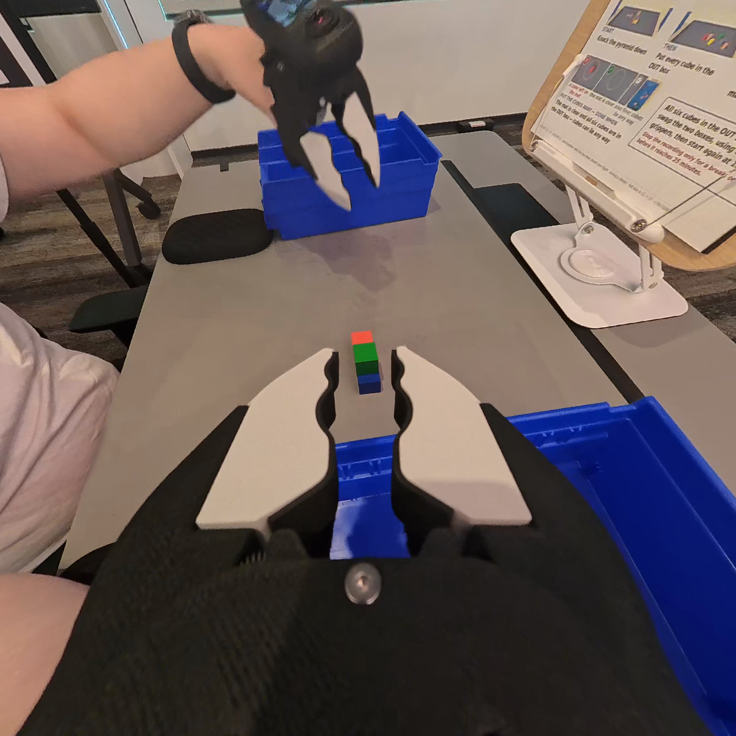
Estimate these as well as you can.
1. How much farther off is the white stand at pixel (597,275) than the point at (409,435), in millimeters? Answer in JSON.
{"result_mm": 361}
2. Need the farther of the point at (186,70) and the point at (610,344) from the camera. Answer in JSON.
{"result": "point at (610,344)"}
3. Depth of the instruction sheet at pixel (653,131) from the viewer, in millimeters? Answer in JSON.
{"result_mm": 296}
